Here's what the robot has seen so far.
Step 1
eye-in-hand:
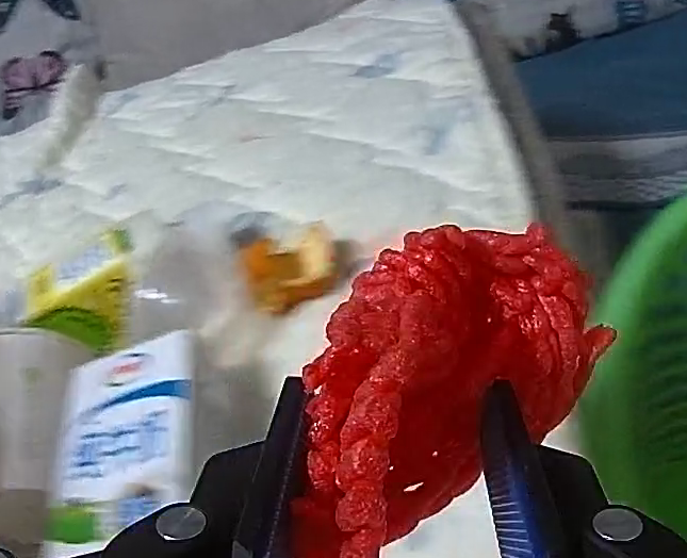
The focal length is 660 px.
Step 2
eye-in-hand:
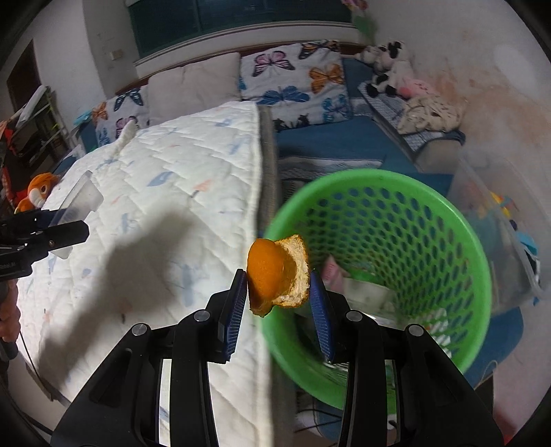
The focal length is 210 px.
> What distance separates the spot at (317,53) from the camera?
32.7in
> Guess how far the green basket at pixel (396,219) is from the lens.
11.0in
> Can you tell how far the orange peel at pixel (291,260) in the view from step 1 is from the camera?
13.1in
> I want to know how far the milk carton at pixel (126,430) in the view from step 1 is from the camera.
9.6in
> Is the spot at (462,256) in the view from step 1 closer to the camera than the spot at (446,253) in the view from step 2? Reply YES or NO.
YES
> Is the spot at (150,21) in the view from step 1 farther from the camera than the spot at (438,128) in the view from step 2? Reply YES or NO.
YES
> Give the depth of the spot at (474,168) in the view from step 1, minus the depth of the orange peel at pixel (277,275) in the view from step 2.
10.0in
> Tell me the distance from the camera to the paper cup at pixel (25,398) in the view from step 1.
10.3in
